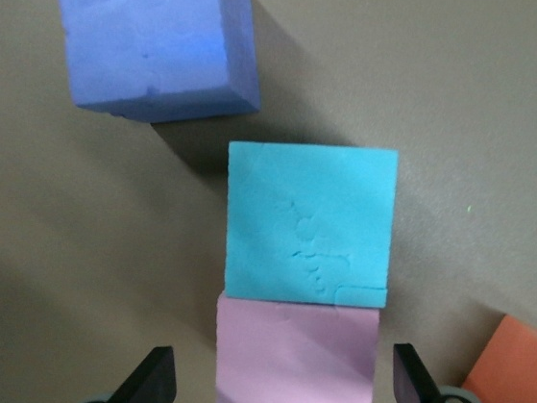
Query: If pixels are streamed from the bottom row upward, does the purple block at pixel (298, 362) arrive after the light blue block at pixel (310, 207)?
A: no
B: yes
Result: A: no
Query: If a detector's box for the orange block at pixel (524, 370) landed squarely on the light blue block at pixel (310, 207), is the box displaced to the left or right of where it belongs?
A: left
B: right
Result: A: left
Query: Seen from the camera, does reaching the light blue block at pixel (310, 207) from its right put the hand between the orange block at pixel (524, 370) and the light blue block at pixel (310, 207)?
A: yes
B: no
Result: A: yes
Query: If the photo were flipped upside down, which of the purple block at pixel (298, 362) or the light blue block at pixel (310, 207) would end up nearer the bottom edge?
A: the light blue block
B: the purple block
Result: A: the light blue block
